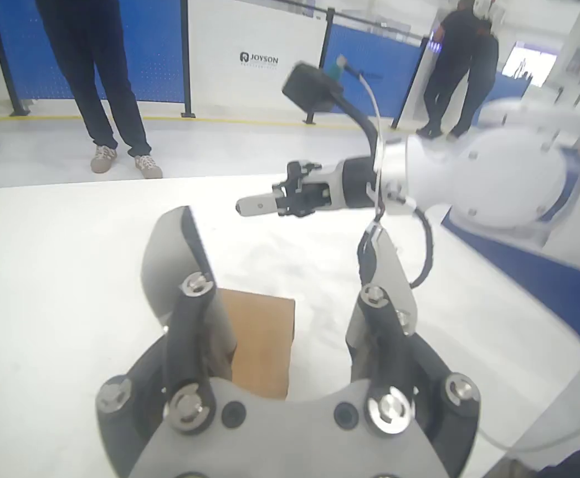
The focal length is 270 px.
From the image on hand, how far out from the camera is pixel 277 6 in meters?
2.546

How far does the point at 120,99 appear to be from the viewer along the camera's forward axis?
1.460 metres

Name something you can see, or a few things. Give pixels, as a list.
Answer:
- carton [260, 338]

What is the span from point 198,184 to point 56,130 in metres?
2.493

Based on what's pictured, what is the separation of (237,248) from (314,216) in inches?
7.15

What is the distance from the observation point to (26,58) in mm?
2005

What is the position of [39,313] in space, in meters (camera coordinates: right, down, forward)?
(-0.273, 0.082, 0.276)

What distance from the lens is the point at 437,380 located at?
0.244ft

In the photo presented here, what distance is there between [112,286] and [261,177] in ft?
1.266

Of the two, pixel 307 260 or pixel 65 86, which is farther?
pixel 65 86

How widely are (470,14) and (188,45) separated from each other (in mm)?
3229

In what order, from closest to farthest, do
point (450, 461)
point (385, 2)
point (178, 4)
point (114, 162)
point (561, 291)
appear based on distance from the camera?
point (450, 461) → point (561, 291) → point (114, 162) → point (178, 4) → point (385, 2)

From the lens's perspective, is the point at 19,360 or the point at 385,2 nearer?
the point at 19,360

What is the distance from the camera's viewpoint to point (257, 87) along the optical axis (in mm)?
2871

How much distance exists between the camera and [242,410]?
62mm

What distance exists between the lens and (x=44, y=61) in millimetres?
2070

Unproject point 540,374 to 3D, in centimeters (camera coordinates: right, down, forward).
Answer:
(33.0, 17.9, 32.5)

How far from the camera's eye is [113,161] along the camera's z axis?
6.064ft
